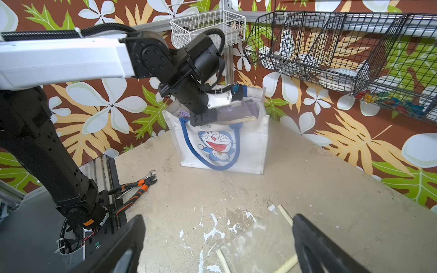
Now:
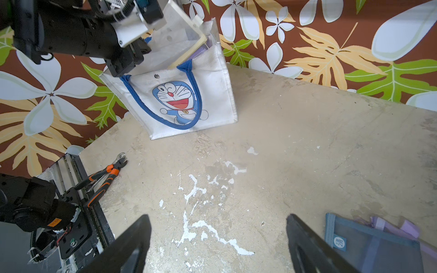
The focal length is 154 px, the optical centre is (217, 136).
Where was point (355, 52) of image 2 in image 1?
[385, 147]
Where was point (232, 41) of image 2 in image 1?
[270, 97]
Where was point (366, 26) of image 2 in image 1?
[399, 131]
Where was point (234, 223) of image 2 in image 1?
out of view
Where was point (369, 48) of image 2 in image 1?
[400, 148]
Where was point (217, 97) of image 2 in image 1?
[251, 150]
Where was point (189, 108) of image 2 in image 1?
[224, 151]
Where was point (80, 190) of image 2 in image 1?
[110, 195]
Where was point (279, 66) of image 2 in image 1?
[309, 131]
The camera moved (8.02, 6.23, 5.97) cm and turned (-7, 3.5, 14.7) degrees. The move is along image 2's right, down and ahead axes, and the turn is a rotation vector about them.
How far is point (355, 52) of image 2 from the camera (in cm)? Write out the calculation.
Same point in image 1: (385, 147)
Lens distortion: small, but non-square pixels can throw off triangulation
Depth: about 41.5 cm
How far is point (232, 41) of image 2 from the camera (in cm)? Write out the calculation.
Same point in image 1: (270, 97)
Lens distortion: small, but non-square pixels can throw off triangulation
Depth: about 65.9 cm
